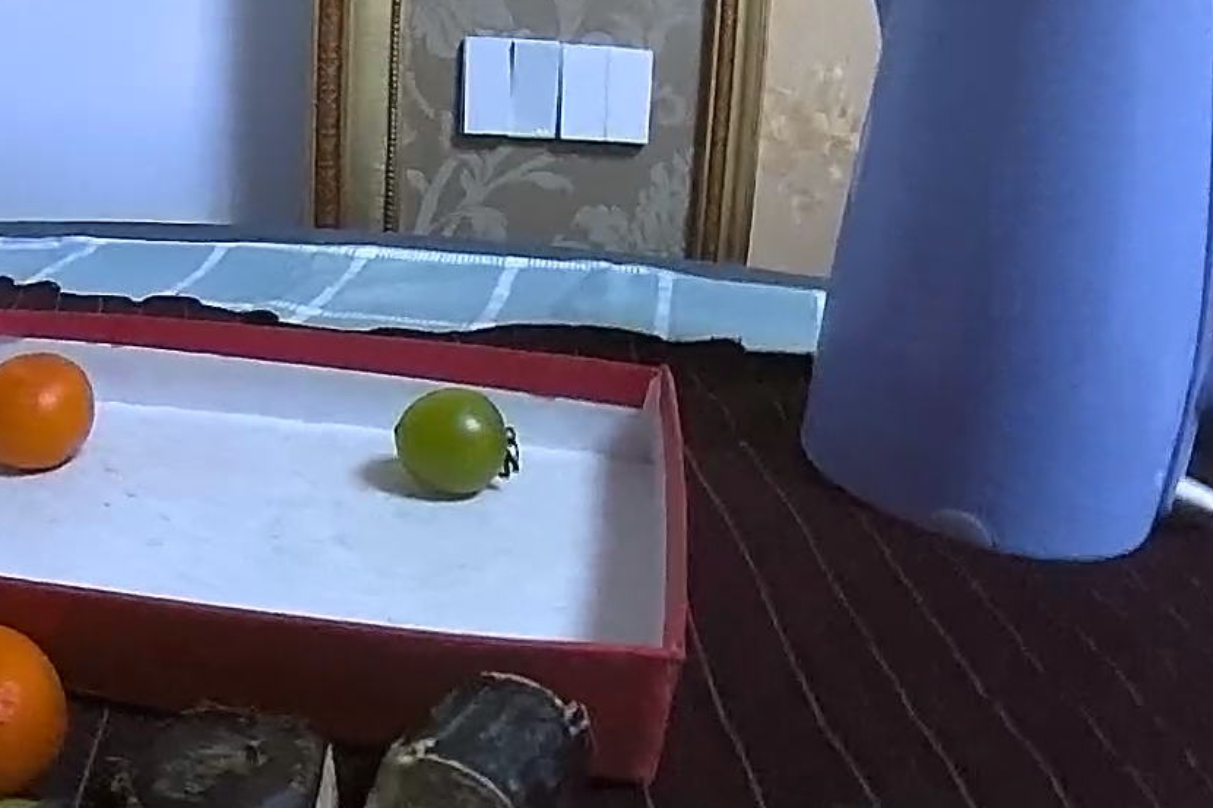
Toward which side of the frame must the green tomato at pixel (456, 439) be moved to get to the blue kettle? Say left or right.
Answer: Right
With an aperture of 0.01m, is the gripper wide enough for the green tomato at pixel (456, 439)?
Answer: No
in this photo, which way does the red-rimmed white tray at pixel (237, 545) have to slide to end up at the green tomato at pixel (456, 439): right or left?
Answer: Right
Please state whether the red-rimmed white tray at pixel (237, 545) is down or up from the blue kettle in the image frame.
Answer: Down
